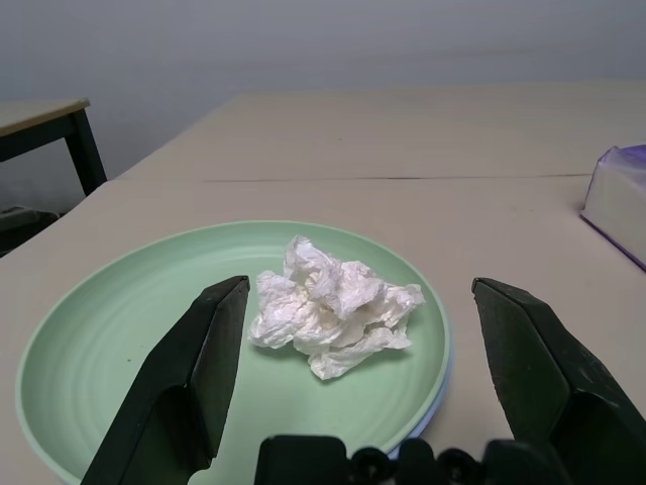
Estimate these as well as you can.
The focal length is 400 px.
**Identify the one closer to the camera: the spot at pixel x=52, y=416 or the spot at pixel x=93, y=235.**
spot at pixel x=52, y=416

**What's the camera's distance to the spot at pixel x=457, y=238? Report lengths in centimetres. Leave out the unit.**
30.7

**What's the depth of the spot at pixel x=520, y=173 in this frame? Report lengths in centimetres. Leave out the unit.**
41.9

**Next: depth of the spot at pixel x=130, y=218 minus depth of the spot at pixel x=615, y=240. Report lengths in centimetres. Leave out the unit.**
8.1

